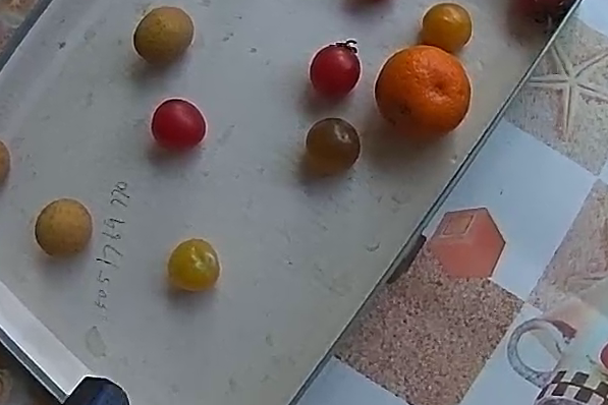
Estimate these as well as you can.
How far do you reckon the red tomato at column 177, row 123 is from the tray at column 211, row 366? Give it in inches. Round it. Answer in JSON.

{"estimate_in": 4}

